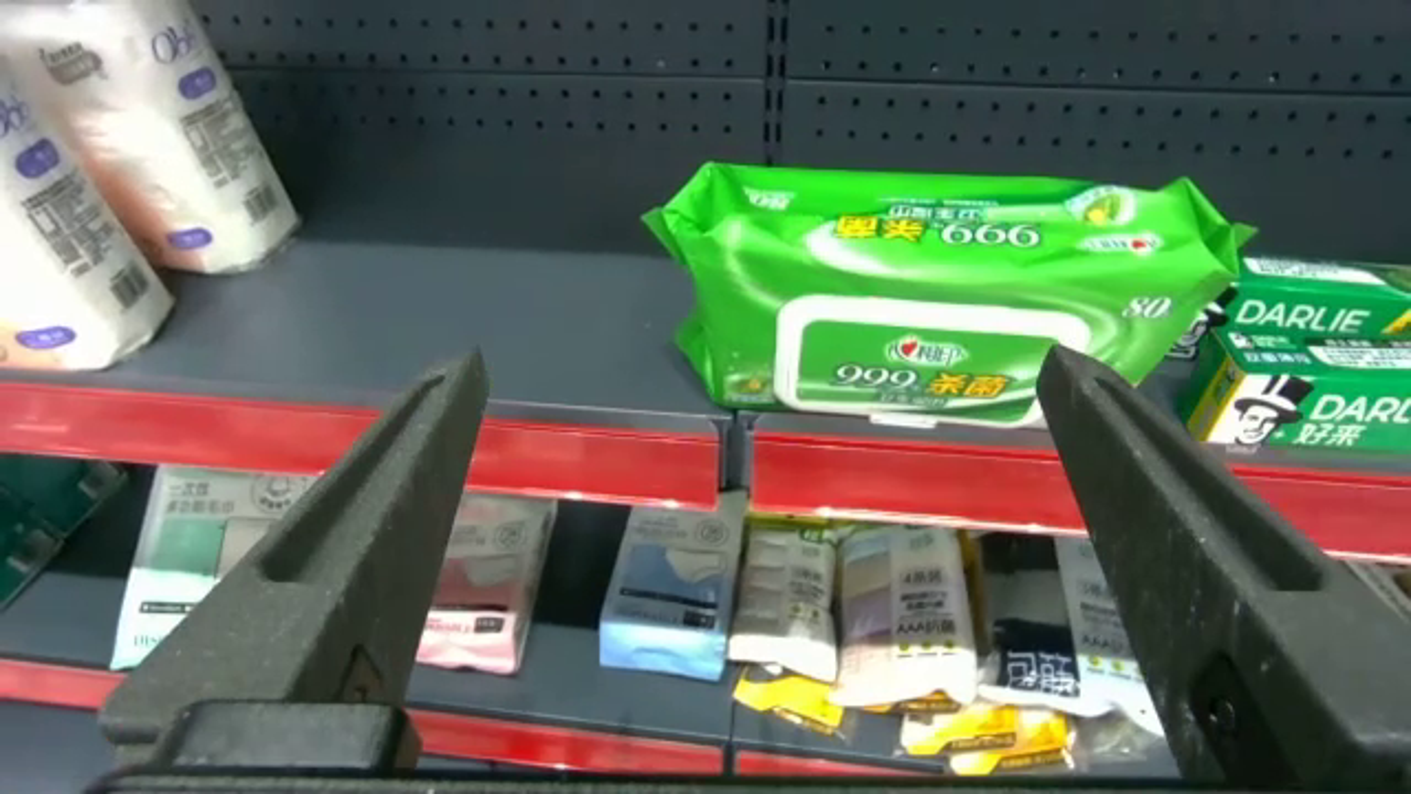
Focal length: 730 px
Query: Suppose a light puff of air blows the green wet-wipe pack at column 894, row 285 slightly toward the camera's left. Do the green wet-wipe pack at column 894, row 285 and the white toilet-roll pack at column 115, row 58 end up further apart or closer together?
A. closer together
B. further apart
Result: A
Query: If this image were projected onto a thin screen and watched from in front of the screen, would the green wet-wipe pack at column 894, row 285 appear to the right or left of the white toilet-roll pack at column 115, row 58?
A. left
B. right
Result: B
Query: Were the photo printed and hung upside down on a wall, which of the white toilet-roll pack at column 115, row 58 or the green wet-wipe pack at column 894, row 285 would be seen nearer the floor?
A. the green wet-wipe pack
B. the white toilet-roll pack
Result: B
